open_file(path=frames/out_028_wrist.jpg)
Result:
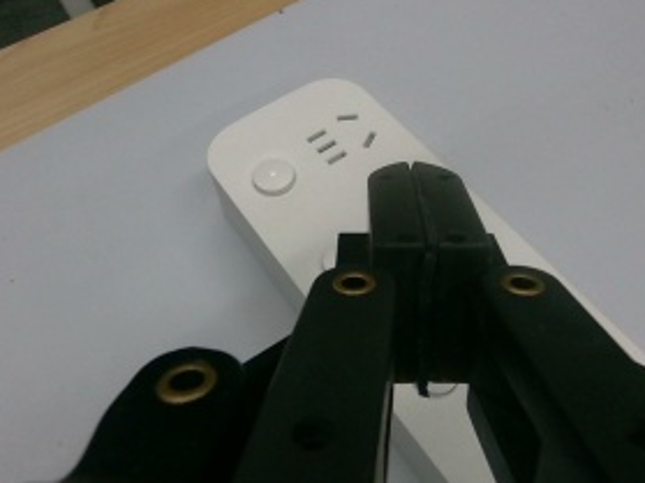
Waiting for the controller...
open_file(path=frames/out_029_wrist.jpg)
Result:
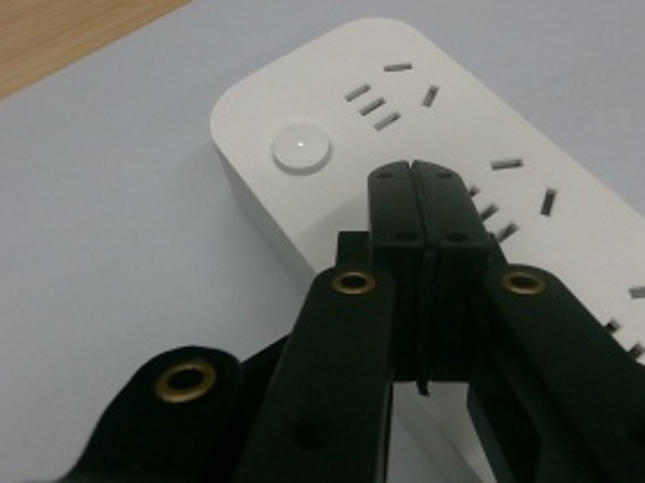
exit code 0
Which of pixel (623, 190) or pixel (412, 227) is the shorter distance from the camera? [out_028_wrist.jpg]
Should be pixel (412, 227).
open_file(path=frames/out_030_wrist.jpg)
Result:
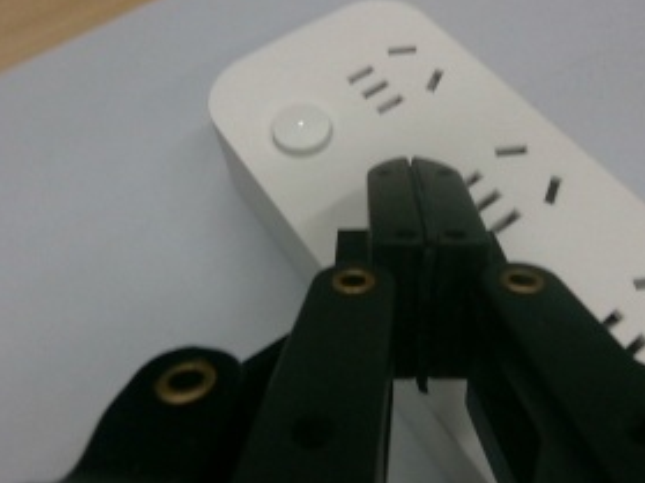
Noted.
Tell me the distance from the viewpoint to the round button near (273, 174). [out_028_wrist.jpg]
Depth: 177 mm.
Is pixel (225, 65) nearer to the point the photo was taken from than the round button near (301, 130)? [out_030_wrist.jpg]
no
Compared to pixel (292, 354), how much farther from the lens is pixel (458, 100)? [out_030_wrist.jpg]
Just about 62 mm.
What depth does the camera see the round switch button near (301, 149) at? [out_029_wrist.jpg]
127 mm.
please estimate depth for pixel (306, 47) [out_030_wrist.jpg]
Maybe 138 mm.
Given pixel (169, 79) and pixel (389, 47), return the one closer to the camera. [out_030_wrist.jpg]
Pretty sure it's pixel (389, 47).
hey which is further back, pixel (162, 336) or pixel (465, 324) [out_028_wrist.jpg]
Pixel (162, 336) is further.
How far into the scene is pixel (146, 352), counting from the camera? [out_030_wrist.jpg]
Looks like 135 mm.
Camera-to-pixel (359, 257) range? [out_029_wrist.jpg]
Maybe 88 mm.
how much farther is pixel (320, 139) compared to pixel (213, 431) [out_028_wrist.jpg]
About 127 mm further away.
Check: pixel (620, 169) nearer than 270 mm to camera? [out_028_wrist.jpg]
yes
